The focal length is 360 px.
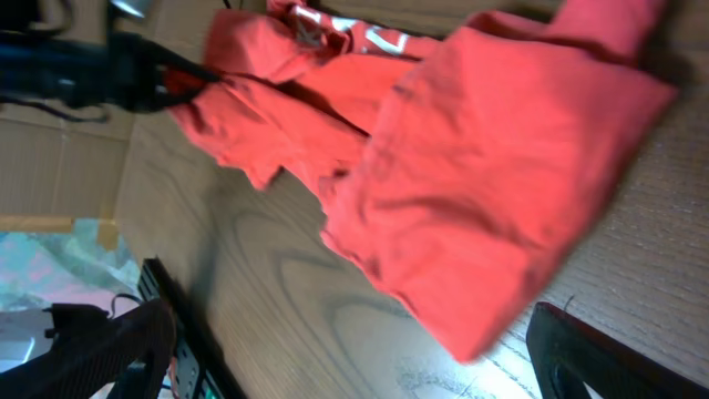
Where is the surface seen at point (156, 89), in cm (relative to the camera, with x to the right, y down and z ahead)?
(-19.3, -10.8, 35.4)

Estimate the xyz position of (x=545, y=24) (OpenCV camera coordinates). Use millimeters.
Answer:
(112, -100, 205)

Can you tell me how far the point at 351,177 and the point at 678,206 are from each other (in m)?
0.189

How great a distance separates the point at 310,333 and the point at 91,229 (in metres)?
0.833

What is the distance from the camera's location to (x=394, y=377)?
0.885ft

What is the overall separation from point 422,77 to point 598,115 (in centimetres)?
10.4

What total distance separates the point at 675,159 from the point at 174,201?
2.138ft

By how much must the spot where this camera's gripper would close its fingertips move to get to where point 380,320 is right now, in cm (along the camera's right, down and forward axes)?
(2.3, 6.3, 19.1)

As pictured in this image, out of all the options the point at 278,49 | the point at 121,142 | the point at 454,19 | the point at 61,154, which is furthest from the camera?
the point at 121,142

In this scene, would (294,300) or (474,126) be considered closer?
(474,126)

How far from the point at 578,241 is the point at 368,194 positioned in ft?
0.441

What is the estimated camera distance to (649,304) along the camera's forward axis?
17.3 centimetres

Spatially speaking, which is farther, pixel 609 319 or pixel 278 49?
pixel 278 49

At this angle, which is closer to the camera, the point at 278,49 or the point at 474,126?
the point at 474,126

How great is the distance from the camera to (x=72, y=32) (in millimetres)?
733

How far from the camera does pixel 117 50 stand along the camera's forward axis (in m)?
0.321

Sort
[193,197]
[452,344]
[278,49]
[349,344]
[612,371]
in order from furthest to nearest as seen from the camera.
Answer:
1. [193,197]
2. [278,49]
3. [349,344]
4. [452,344]
5. [612,371]

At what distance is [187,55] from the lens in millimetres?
663

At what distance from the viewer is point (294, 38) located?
35.6 centimetres

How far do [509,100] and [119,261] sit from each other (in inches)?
42.16

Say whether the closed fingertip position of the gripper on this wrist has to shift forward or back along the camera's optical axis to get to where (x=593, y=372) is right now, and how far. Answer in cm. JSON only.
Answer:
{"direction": "back", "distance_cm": 2.4}

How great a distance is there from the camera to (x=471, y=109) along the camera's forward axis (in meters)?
0.218

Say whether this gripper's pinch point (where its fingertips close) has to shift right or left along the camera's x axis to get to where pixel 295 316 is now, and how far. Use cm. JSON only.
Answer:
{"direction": "left", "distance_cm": 5.6}

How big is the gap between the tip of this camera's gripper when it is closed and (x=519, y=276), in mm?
141

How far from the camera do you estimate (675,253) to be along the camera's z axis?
169 millimetres

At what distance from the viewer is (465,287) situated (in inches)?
8.70

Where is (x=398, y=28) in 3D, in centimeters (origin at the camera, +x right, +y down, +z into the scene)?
(4.0, -14.5, 30.6)
